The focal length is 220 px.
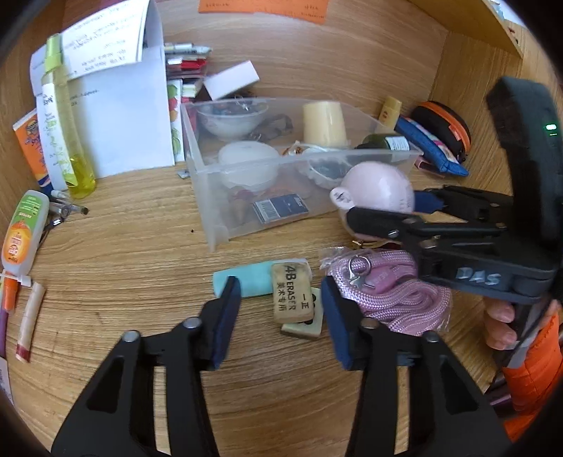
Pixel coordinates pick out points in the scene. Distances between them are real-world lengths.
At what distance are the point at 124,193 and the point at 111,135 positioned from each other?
80 mm

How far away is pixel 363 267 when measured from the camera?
14.9 cm

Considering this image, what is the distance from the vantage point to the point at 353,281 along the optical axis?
0.458ft

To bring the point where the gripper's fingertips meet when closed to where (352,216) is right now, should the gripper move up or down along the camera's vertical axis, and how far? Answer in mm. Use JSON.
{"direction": "up", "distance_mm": 43}

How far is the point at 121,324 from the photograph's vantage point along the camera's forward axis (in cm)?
11.3

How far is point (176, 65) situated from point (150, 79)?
32mm

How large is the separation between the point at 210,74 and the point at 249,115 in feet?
0.408

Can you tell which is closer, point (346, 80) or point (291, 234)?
point (291, 234)

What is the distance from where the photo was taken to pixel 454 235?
86 millimetres

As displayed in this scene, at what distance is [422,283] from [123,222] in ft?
0.921

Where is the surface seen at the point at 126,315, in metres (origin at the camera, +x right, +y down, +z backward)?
(-0.114, 0.064, -0.118)

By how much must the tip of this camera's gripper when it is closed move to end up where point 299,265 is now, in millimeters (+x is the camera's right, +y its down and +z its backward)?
(12, -10, -10)

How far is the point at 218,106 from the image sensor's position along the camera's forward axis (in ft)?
0.743

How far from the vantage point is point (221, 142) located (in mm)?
270

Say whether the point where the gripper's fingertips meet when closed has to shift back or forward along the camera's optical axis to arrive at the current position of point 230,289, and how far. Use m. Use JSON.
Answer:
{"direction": "back", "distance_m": 0.030}

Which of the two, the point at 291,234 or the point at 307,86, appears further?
the point at 307,86

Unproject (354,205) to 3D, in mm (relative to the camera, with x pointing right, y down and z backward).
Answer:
(51, -16, -146)

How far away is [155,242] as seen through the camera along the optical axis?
16.6cm

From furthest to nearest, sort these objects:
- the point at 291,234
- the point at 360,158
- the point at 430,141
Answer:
1. the point at 430,141
2. the point at 291,234
3. the point at 360,158

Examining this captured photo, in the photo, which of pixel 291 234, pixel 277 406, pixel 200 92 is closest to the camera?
pixel 277 406

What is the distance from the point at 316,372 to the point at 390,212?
0.368ft

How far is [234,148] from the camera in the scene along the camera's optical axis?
8.57 inches

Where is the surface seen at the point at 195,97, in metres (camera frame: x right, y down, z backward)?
(-0.107, -0.163, -0.217)

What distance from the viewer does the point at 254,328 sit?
13.3 centimetres

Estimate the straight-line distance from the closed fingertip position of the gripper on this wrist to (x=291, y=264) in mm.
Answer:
17

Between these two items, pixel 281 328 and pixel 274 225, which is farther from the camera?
pixel 274 225

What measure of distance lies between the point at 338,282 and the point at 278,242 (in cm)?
6.9
